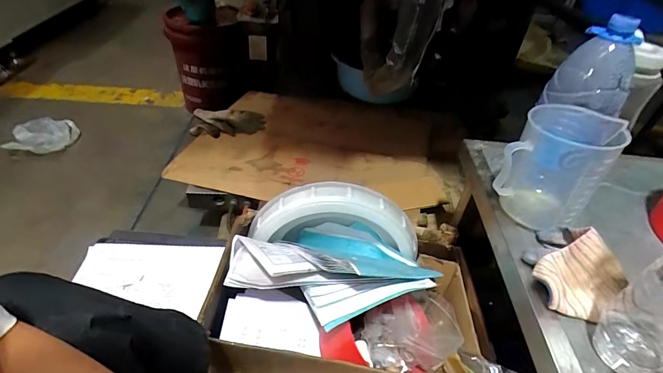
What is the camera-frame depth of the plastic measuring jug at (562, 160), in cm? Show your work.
Opposite edges: (593, 110), (515, 222)
Actual span parallel to the image plane ≈ 18.4 cm
Span in pixels = √((593 − 515)² + (222 − 110)²) = 136 px
Focal length ≈ 370 px
Distance from the camera = focal length × actual span ÷ span in pixels = 370 × 18.4 ÷ 136 = 50.1 cm
